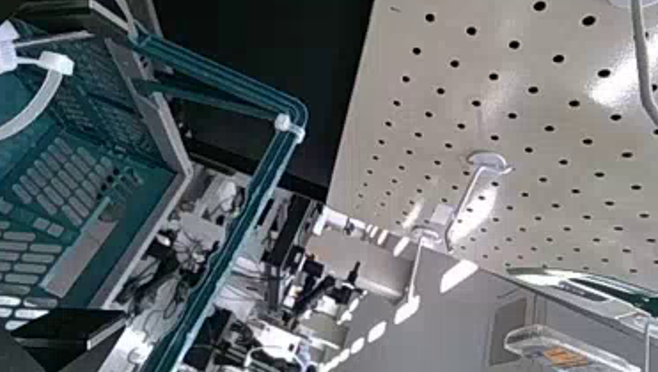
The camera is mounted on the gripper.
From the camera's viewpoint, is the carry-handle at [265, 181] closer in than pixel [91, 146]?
yes
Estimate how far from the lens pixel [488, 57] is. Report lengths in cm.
Maybe 26.9 centimeters.
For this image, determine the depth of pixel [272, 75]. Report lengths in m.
0.443 meters.
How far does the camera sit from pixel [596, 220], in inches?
Looks like 14.4 inches.
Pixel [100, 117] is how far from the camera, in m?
0.316 meters from the camera.
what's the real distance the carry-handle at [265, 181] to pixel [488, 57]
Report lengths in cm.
That's roughly 18.4 centimeters.
